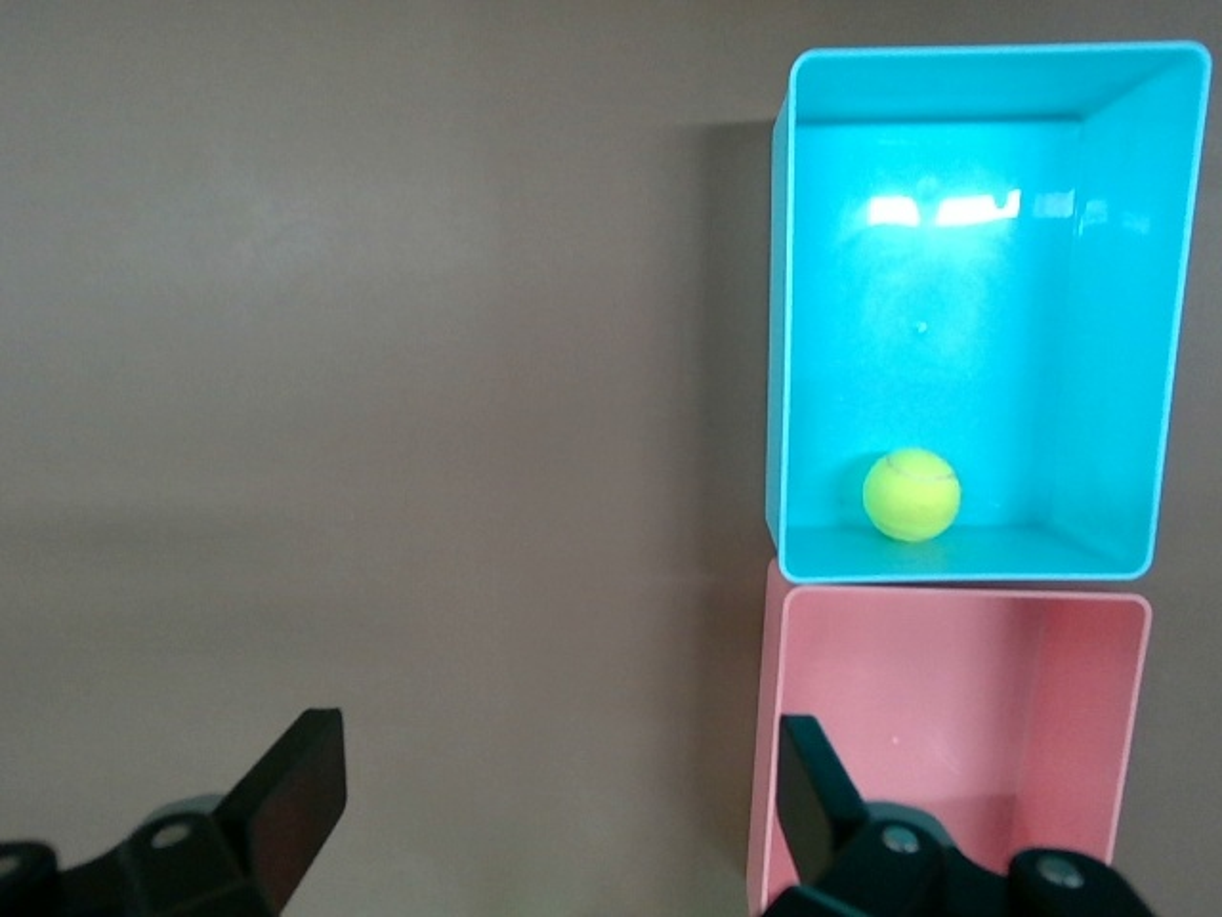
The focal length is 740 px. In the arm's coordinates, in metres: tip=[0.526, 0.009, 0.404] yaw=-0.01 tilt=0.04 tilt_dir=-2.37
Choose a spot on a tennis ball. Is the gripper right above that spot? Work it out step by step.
Tennis ball: at (909, 495)
Going straight down, the gripper lands at: (611, 462)
Offset right in the picture ≈ 0.208 m
Offset up in the picture ≈ -0.018 m
Picture right, in the arm's axes = (cos(yaw), sin(yaw)) = (cos(-0.01), sin(-0.01)) = (1.000, -0.010)
Picture up, in the arm's axes = (-sin(yaw), cos(yaw)) = (0.010, 1.000)
Move = offset right * picture right + offset up * picture up = 0.208 * (1.000, -0.010) + (-0.018) * (0.010, 1.000) = (0.208, -0.020) m
Goal = tip + move = (0.526, 0.009) + (0.208, -0.020) = (0.734, -0.011) m
Length of the move = sqrt(0.208^2 + (-0.020)^2) = 0.209 m
Lined up (within 0.02 m)? 0.209 >= 0.02, so no
